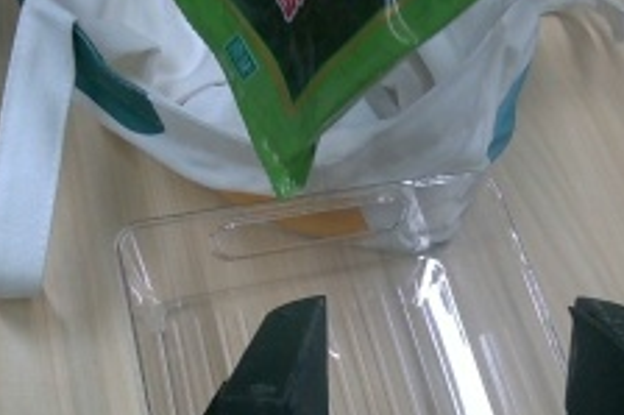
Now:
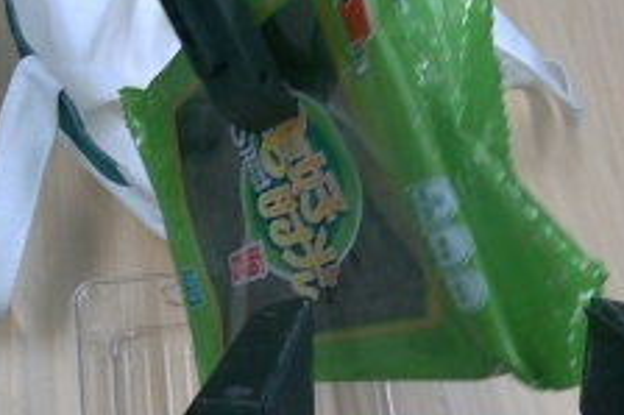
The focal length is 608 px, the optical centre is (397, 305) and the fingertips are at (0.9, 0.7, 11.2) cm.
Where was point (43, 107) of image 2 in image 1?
[56, 51]
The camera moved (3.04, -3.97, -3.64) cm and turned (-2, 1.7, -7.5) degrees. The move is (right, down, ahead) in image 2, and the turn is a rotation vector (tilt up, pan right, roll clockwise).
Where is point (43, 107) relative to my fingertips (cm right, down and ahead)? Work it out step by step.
Same point in image 1: (56, 51)
Lens distortion: small
Corrected for the turn = (56, 51) rotated by (2, -1.7, 7.5) degrees = (65, -24)
Shift in y = -24 - 107 = -131 px
Pixels from centre = -24 - 305 = -329 px
Depth = (focal length * move down - pixels from centre * move ahead) / shift = (608 * (-3.97) - (-329) * (-3.64)) / (-131) = (-2413.76 - 1197.56) / (-131) = -3611.32 / (-131) = 27.6 cm
Right of the camera ≈ -16.2 cm
Down from the camera ≈ -9.1 cm
From the fingertips = (right, down, depth) - fingertips = (-16.2, -9.1, 27.6) - (0.9, 0.7, 11.2) = (-17.1, -9.8, 16.4) cm
Between the fingers? no
